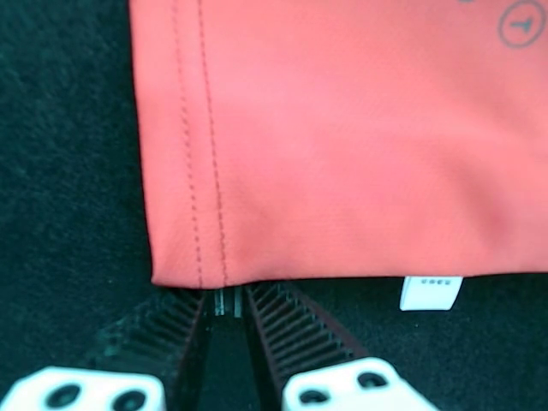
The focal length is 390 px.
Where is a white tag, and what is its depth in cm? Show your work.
Position in the image: (430, 292)
Endpoints: (401, 293), (457, 293)
Apparent size = 457 - 401 = 56 px
True size ≈ 1.7 cm
Distance = focal length × true size / apparent size = 390 × 1.7 / 56 = 11.8 cm
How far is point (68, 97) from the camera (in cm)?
10.8
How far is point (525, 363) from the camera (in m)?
0.129
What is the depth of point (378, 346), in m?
0.126
